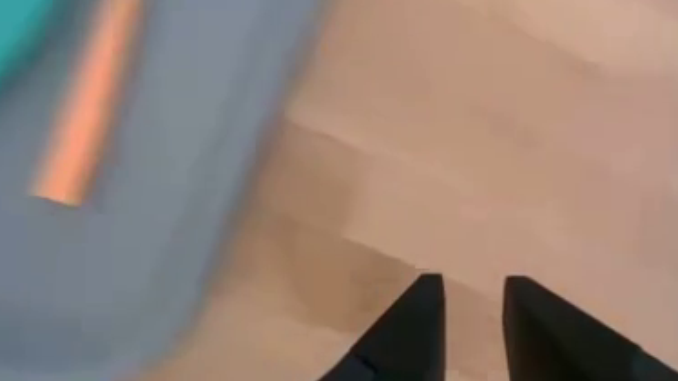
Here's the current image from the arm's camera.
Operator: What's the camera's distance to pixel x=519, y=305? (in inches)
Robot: 3.5 in.
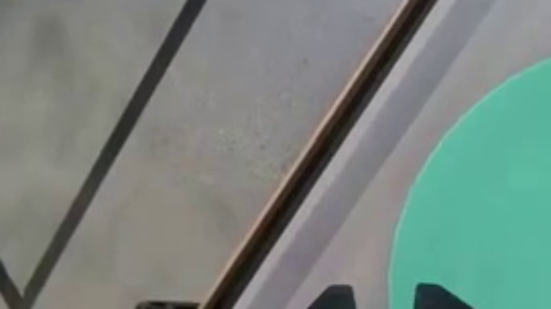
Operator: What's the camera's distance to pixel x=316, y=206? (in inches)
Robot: 16.5 in.
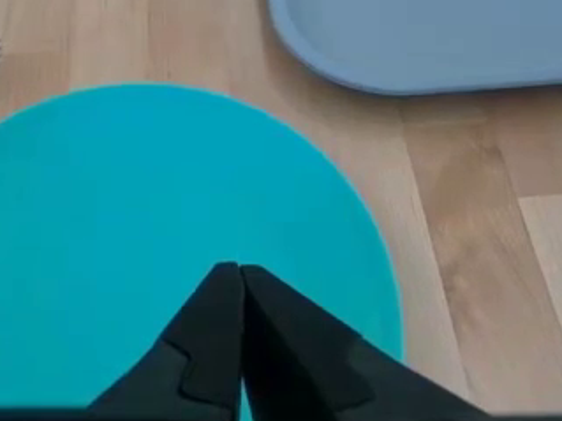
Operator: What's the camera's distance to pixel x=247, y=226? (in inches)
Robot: 11.3 in.
